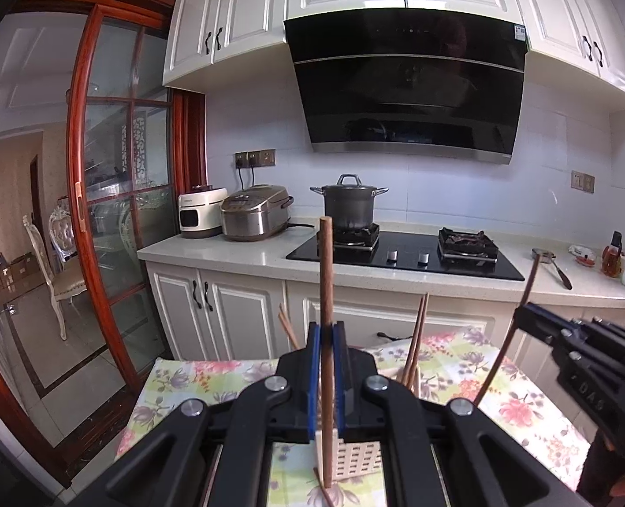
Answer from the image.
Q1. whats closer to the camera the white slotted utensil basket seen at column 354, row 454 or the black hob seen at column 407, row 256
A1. white slotted utensil basket

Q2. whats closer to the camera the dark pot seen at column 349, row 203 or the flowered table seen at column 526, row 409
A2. flowered table

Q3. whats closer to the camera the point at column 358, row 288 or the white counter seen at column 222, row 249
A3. point at column 358, row 288

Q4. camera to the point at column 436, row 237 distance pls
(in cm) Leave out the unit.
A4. 111.0

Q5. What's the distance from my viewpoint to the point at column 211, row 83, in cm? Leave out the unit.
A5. 122.0

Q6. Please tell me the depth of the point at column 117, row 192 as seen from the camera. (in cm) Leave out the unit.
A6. 109.9

